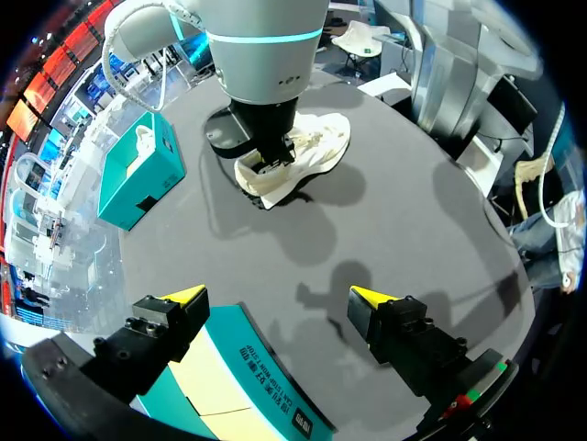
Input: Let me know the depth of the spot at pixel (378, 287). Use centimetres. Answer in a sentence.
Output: The spot at pixel (378, 287) lies at roughly 31.0 centimetres from the camera.
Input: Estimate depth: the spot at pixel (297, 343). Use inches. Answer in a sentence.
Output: Looking through the camera, the spot at pixel (297, 343) is about 12.0 inches away.
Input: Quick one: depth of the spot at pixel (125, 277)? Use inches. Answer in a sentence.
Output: In this image, the depth of the spot at pixel (125, 277) is roughly 17.5 inches.
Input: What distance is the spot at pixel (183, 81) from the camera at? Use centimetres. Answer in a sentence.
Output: Measured from the camera, the spot at pixel (183, 81) is 273.7 centimetres away.
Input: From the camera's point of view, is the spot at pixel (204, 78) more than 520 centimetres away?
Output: No
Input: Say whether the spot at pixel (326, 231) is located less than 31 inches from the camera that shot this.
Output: Yes
